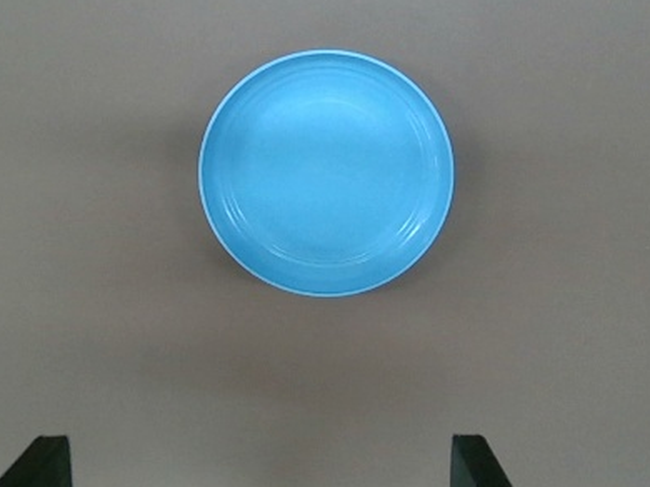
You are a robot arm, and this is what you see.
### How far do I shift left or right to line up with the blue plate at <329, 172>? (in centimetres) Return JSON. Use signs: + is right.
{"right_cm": 3.0}

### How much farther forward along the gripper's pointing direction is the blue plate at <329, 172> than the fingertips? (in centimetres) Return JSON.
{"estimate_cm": 36.1}

